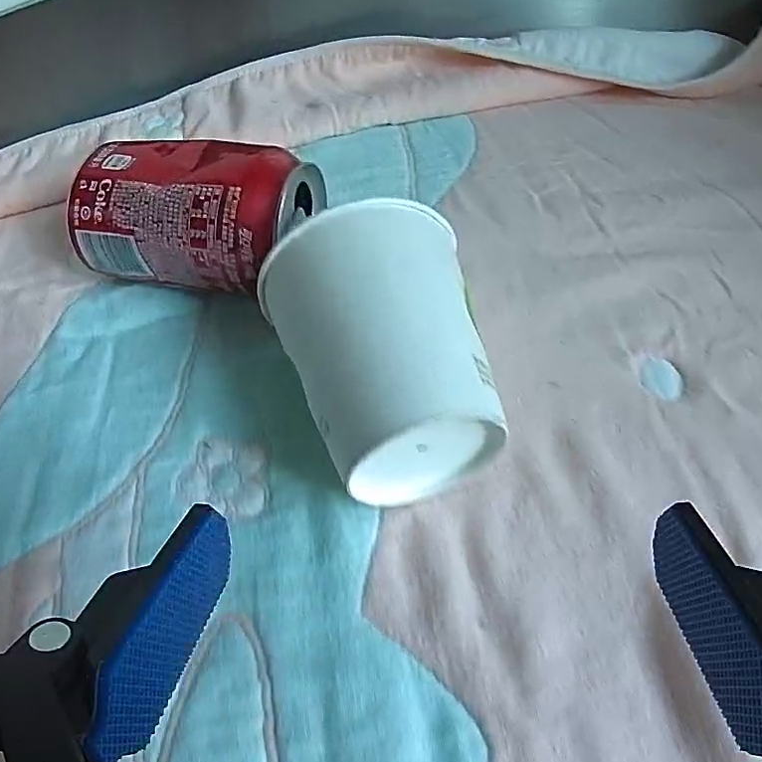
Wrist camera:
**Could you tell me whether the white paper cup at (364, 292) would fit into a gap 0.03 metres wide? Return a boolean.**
false

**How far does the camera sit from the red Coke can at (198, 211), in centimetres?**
22.1 centimetres

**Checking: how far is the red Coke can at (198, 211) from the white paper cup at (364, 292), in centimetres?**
8.8 centimetres

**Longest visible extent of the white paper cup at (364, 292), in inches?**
3.9 inches

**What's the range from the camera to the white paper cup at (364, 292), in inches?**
7.3 inches

